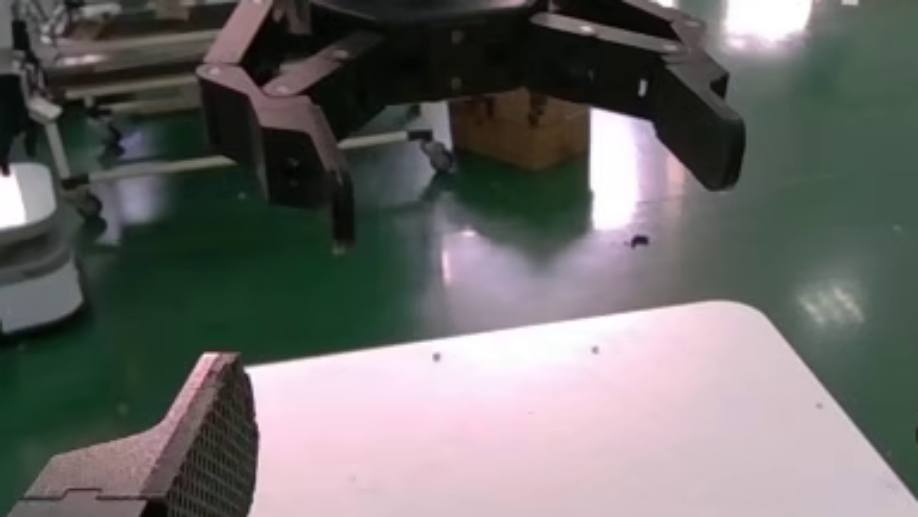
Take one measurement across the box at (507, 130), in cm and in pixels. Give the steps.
Real size ≈ 40.8 cm
Edge pixels: (453, 130), (589, 130)
Size in the image = 589 − 453 = 136 px
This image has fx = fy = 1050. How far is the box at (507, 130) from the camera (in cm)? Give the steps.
Distance = focal length × real size ÷ size in the image = 1050 × 40.8 ÷ 136 = 315.0 cm
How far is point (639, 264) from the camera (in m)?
2.498
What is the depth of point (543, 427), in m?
0.912
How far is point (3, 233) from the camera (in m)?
2.169
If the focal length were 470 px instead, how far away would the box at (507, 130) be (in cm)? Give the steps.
Distance = focal length × real size ÷ size in the image = 470 × 40.8 ÷ 136 = 141.0 cm
